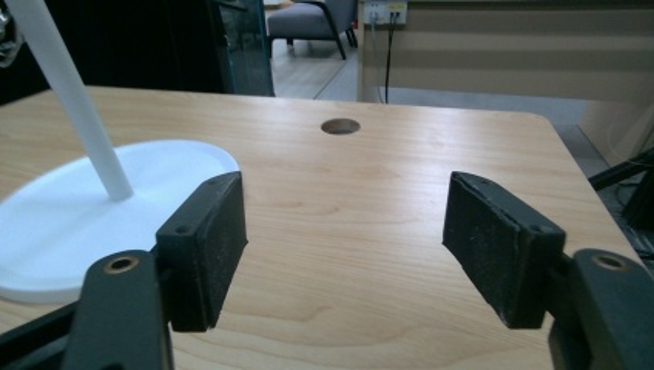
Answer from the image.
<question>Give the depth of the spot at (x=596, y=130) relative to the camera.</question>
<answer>About 65.2 inches</answer>
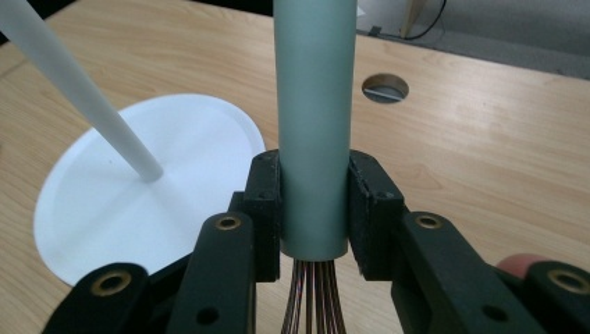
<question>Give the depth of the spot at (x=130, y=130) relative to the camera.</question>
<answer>About 9.1 inches</answer>
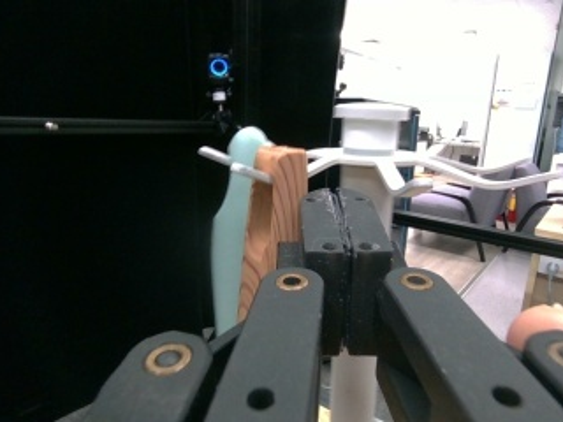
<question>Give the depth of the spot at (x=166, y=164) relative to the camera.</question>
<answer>About 49.8 inches</answer>
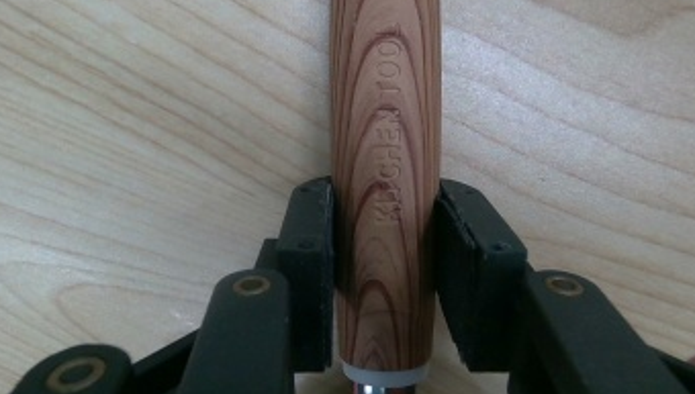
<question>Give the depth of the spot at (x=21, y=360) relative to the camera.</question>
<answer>About 4.5 inches</answer>
